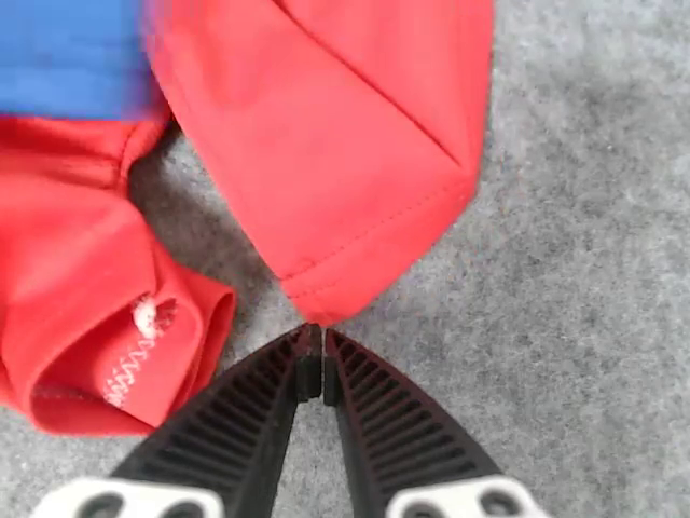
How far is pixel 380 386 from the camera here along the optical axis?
3.95 inches

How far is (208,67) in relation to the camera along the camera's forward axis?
5.37 inches

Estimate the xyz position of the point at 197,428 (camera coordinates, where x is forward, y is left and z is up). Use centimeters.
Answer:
(8.6, 2.5, -3.0)

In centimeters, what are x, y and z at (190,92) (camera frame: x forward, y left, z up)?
(13.6, 4.1, 4.5)

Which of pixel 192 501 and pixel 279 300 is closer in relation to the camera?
pixel 192 501

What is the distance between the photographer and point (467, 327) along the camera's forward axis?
0.540ft

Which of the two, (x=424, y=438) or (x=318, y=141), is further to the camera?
(x=318, y=141)

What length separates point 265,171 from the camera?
136 millimetres

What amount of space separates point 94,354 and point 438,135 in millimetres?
111

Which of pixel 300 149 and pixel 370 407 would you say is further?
pixel 300 149

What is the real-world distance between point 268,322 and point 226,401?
0.08 m

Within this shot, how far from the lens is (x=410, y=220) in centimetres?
13.5

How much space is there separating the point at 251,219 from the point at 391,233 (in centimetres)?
4.0

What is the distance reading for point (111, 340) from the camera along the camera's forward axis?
0.13m

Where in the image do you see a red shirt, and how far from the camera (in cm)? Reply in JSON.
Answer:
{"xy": [335, 130], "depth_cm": 13.4}

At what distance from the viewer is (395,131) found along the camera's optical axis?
13.4cm

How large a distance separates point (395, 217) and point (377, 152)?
0.02 metres

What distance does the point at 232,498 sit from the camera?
7.4 cm
